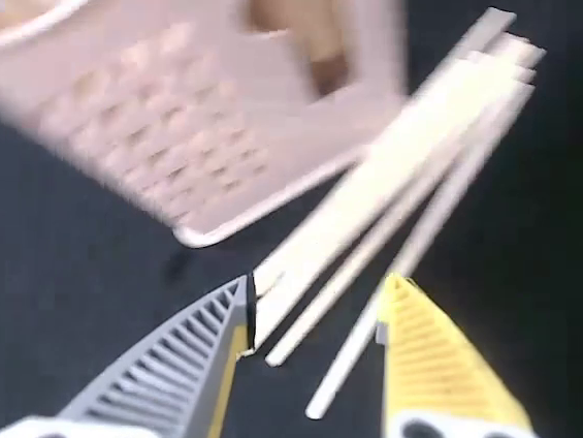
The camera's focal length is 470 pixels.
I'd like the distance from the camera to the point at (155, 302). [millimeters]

244

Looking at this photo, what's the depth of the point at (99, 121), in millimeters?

165

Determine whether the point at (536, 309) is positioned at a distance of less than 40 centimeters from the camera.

Yes.

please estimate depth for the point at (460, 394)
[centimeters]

8.8

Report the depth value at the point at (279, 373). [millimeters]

218

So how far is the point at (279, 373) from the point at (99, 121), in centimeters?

13.4

